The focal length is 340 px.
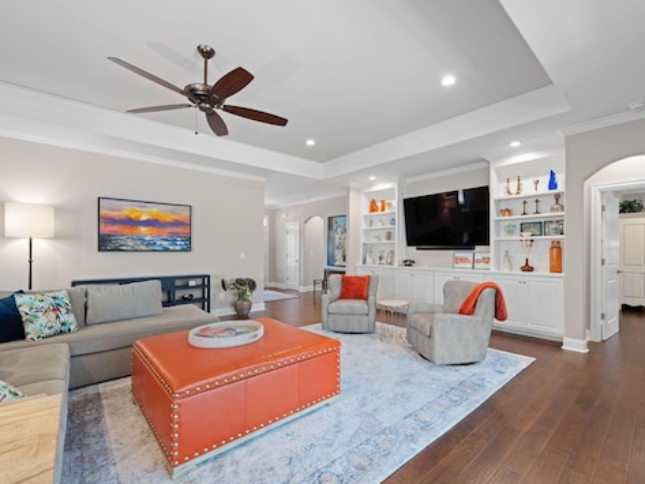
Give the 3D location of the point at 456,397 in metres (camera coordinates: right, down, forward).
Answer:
(1.07, 1.24, 2.59)

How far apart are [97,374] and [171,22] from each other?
9.54ft

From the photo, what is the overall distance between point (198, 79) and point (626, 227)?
25.4 feet

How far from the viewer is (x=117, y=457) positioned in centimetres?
199

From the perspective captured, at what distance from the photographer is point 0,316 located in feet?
9.29

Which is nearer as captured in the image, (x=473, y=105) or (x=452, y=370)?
(x=452, y=370)

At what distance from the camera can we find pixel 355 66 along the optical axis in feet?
10.3

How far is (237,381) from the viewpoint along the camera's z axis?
6.63 feet

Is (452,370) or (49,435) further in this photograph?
(452,370)

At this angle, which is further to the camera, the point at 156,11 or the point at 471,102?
the point at 471,102

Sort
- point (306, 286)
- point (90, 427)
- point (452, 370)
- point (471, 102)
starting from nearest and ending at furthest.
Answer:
point (90, 427)
point (452, 370)
point (471, 102)
point (306, 286)

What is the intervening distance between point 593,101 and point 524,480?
331cm

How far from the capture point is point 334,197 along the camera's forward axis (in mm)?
8953

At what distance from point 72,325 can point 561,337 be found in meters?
5.32

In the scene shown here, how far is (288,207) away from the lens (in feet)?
34.7

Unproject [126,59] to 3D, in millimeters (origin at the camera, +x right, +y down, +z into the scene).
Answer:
(-1722, -1616, 3200)

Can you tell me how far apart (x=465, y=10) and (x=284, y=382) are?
2.85 meters

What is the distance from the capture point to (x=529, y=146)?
4.37 meters

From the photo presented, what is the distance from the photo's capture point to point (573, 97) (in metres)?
3.01

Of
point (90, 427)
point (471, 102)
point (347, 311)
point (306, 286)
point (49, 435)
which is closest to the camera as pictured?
point (49, 435)

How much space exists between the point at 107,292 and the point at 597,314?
5.67m

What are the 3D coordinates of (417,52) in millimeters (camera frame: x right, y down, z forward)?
(830, -1612, 2887)

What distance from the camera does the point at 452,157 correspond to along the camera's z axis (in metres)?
4.97
